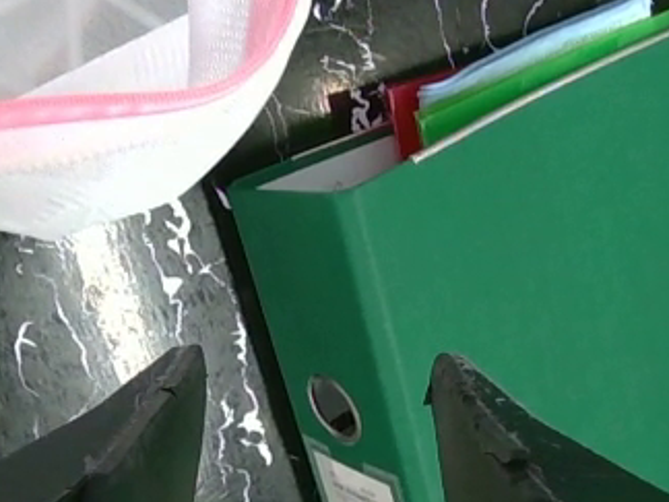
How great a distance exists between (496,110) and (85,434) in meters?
0.250

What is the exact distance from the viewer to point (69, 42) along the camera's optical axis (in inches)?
10.74

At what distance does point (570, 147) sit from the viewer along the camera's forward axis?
350 mm

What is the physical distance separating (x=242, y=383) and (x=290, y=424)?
0.031m

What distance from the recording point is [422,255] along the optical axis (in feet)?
0.919

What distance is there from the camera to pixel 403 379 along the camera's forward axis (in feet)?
0.908

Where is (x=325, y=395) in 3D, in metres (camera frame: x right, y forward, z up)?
(-0.004, 0.307, -0.055)

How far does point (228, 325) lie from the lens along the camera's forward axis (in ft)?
1.076

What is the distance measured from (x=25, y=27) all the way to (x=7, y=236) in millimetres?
72

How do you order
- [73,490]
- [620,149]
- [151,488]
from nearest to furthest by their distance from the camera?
[73,490], [151,488], [620,149]

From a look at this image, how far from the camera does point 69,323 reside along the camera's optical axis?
0.296 meters

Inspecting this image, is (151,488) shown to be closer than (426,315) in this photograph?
Yes

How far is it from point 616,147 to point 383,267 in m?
0.169

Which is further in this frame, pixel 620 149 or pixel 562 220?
pixel 620 149

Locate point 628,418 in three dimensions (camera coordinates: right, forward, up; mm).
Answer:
(145, 395, -82)

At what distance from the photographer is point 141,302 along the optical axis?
308 millimetres

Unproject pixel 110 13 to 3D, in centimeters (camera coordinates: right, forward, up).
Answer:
(-7.7, 27.5, 8.1)

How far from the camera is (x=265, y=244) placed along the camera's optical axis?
0.297 metres

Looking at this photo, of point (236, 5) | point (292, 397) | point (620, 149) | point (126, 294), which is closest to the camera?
point (236, 5)

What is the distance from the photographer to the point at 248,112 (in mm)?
192

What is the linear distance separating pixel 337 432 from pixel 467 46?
0.604ft

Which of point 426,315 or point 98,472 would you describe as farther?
point 426,315

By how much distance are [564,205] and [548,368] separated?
0.231 ft
